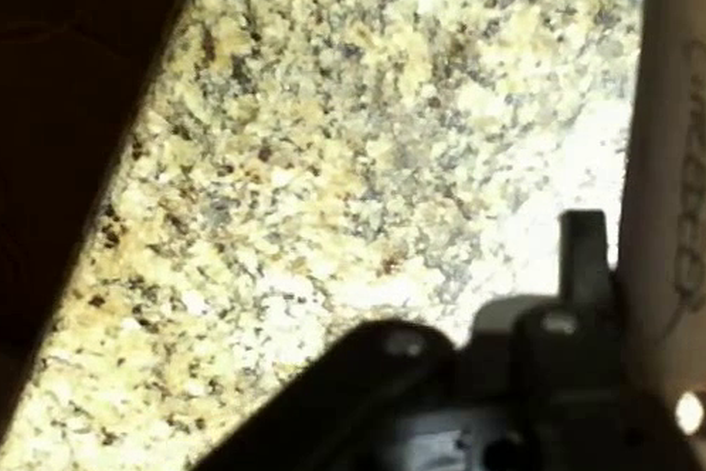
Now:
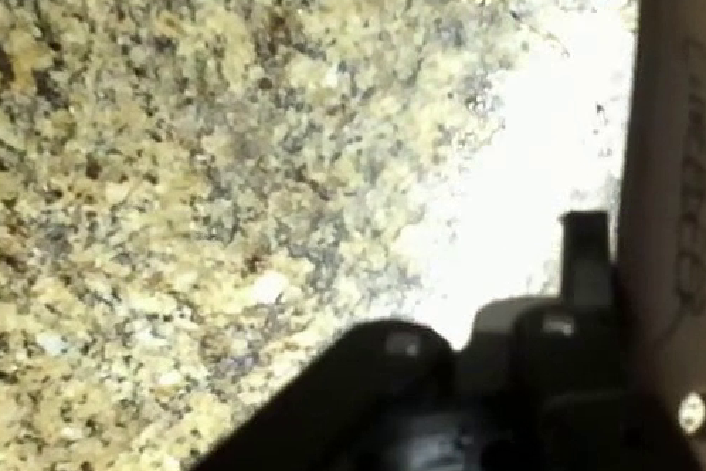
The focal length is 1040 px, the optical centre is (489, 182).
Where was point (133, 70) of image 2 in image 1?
[320, 69]
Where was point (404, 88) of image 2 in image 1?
[561, 129]
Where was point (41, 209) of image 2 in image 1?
[212, 180]
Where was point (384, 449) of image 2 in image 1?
on the gripper
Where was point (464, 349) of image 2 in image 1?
on the gripper
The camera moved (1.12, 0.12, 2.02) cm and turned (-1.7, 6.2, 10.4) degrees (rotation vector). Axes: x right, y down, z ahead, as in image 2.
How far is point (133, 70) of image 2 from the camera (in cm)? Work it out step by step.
Same point in image 1: (320, 69)
Lens distortion: small
Without the rotation = (320, 69) rotated by (1.7, -6.2, -10.4) degrees = (181, 78)
Parallax in x = 181 - 133 = 48 px
Pixels from centre = 181 - 489 = -308 px
Depth = (focal length * move right - pixels from centre * move ahead) / parallax = (1040 * 1.12 - (-308) * 2.02) / 48 = (1164.8 - (-622.16)) / 48 = 1786.96 / 48 = 37.2 cm
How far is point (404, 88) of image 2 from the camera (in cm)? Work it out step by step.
Same point in image 1: (561, 129)
Lens distortion: small
Without the rotation = (561, 129) rotated by (1.7, -6.2, -10.4) degrees = (435, 96)
Parallax in x = 435 - 404 = 31 px
Pixels from centre = 435 - 489 = -54 px
Depth = (focal length * move right - pixels from centre * move ahead) / parallax = (1040 * 1.12 - (-54) * 2.02) / 31 = (1164.8 - (-109.08)) / 31 = 1273.88 / 31 = 41.1 cm
